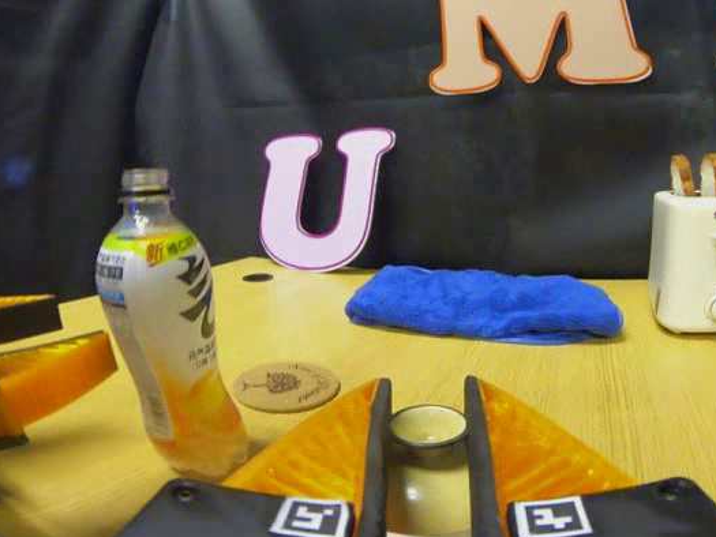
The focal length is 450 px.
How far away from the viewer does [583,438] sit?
25.7 centimetres

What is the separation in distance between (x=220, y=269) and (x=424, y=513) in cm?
84.4

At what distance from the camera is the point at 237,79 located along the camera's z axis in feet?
2.828

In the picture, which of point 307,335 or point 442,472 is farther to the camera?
point 307,335

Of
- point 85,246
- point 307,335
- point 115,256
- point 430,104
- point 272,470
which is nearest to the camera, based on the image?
point 272,470

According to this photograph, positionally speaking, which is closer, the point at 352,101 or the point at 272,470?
the point at 272,470

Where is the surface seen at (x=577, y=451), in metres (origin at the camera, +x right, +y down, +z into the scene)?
(0.052, 0.056, 0.094)

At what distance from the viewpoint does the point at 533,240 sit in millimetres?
683

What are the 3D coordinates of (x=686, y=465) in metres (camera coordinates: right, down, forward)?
(0.191, 0.155, 0.192)

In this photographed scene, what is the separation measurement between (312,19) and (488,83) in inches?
15.93

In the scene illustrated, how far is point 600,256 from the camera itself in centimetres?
63.1

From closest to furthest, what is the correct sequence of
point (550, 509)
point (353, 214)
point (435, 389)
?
point (550, 509), point (435, 389), point (353, 214)

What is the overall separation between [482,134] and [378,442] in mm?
656

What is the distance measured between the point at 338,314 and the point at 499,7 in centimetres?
60.4

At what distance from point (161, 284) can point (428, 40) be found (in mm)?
674

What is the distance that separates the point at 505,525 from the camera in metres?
0.070

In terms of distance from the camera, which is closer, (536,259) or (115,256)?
(115,256)

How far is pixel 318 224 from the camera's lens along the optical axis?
0.856 meters

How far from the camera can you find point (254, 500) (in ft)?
0.252

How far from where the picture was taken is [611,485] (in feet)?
0.249

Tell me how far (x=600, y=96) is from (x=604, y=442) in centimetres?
57.0

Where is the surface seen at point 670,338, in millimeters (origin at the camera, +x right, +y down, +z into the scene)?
(326, 103, 382)

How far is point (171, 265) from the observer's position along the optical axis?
0.195 meters
